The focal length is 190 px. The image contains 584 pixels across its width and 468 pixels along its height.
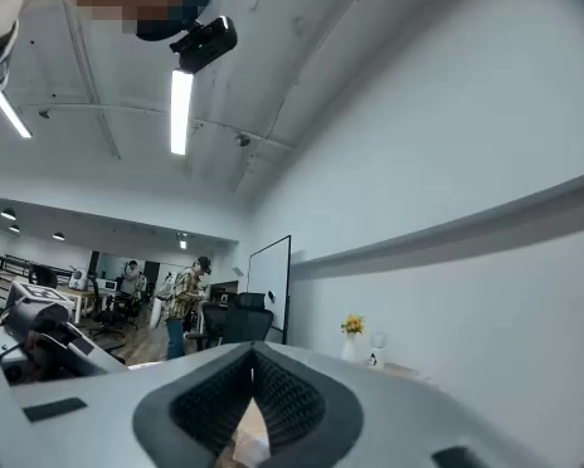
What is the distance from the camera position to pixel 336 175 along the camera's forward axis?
5.120 ft

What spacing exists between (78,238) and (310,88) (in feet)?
19.528

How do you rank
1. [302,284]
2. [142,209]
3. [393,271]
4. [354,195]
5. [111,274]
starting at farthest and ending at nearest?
[111,274], [142,209], [302,284], [354,195], [393,271]

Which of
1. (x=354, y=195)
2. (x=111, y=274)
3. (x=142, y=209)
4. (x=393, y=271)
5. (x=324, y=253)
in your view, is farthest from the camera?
(x=111, y=274)

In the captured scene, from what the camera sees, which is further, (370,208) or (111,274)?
(111,274)

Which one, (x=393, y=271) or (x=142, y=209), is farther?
(x=142, y=209)

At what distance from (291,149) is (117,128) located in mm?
2766

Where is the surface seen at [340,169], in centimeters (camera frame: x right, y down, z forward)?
(39.8, -52.0, 152.3)

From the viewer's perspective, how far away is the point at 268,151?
8.308 ft

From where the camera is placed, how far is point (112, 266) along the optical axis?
369.0cm

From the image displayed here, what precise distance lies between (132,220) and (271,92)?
314.0 centimetres

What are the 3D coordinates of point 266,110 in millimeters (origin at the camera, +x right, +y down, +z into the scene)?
(-245, -1432, 1989)

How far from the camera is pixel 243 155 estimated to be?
9.137 ft

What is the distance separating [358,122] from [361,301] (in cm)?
132.1

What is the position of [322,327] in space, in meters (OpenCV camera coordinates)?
(0.288, 0.799, 1.541)

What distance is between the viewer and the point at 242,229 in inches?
144.28

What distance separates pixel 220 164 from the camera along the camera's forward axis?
3.014 meters

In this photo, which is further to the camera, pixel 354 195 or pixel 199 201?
pixel 199 201

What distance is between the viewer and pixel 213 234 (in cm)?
339.7

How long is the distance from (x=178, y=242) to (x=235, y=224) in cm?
209.5

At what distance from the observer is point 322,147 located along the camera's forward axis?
71.47 inches

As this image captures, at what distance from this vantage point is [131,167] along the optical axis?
2828 millimetres

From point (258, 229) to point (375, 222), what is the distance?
7.643ft
